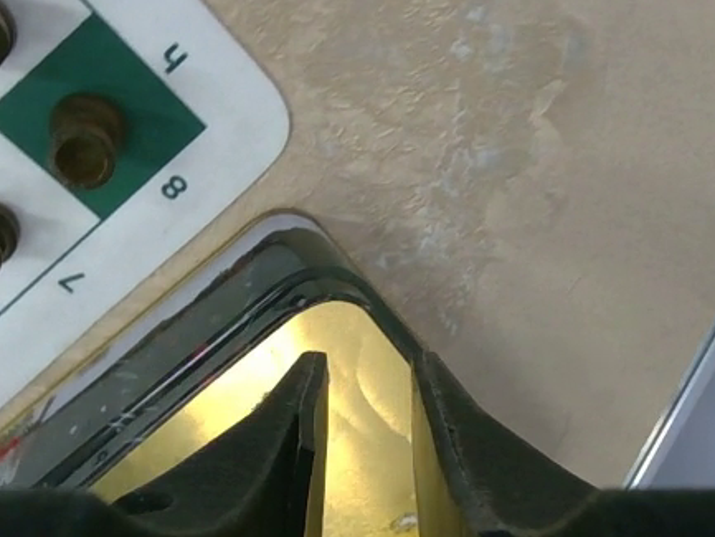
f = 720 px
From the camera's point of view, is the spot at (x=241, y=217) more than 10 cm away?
Yes
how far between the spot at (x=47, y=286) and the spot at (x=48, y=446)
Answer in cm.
4.2
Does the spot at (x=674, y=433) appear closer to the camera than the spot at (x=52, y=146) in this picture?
No
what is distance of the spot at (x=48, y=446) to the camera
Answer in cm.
18.3
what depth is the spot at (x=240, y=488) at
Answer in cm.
7.7
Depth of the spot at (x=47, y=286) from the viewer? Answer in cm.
19.2
